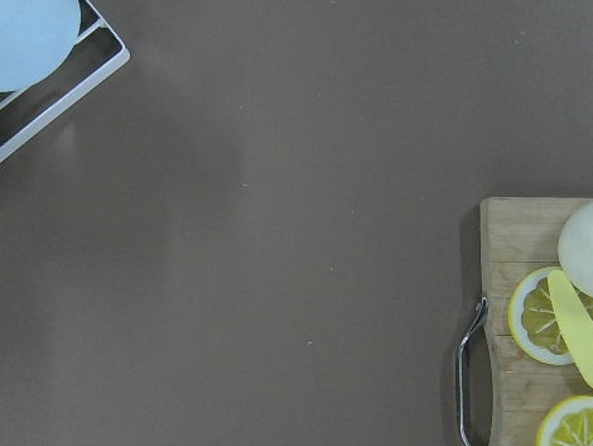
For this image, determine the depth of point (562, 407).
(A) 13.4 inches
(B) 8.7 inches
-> (A)
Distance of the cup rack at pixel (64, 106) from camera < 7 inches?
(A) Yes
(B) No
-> (B)
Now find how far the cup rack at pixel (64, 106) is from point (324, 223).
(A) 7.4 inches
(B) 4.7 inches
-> (A)
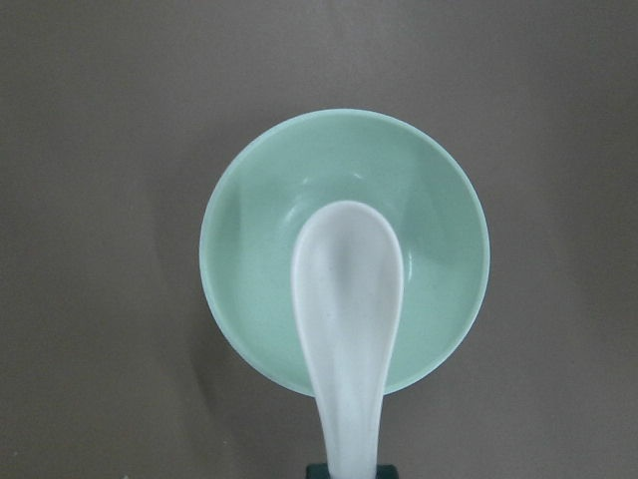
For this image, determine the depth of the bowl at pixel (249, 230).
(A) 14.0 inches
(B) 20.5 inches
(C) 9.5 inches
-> (C)
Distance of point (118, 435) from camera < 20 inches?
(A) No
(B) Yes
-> (B)
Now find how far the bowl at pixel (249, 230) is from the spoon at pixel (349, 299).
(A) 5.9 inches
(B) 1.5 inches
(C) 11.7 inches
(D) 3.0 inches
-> (D)
